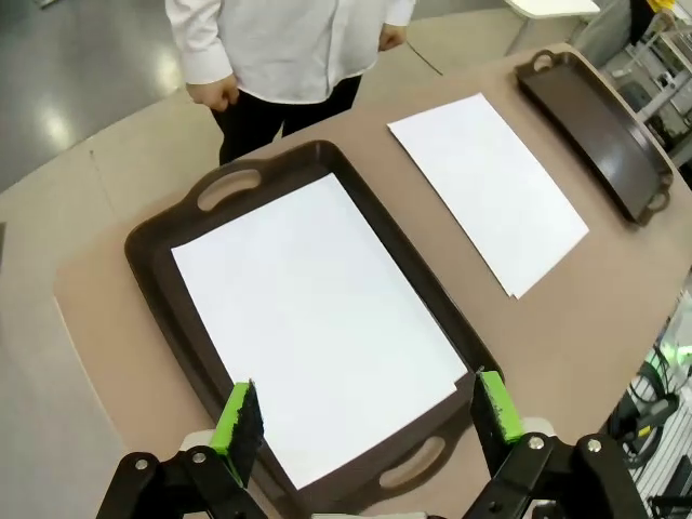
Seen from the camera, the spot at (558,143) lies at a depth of 61 cm.
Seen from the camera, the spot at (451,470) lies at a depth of 40 cm.
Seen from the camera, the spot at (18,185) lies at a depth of 116 cm.
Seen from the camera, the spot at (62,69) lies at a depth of 135 cm.
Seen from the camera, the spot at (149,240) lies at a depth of 40 cm.
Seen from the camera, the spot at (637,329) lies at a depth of 52 cm.
